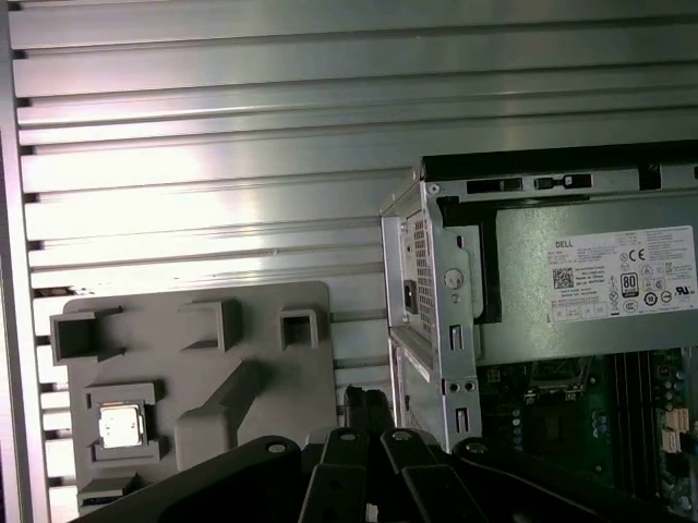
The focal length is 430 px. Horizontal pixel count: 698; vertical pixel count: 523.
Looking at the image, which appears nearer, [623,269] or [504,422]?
[623,269]

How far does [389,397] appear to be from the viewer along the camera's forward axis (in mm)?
366

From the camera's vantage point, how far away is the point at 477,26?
1.201ft

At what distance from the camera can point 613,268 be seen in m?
0.21

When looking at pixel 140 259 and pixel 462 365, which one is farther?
pixel 140 259

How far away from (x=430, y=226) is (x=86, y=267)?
1.002ft

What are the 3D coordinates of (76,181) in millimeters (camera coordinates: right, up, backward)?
(-226, 74, -359)

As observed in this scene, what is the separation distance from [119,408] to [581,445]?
0.38m

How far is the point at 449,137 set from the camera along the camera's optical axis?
1.205 feet

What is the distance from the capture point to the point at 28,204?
1.172 ft

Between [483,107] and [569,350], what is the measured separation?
0.24 m

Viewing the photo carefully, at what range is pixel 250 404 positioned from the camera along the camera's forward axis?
323mm

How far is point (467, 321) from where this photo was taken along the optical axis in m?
0.20

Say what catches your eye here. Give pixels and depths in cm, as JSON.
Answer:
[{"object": "grey fixture plate", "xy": [274, 361], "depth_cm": 36.0}, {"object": "cpu", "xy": [121, 426], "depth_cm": 34.2}]

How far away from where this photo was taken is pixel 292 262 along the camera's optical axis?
36.6 centimetres

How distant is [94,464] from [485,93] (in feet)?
1.46

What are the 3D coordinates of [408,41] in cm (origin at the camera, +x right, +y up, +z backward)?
(5.2, 19.4, -36.5)

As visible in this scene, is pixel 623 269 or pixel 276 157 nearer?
pixel 623 269
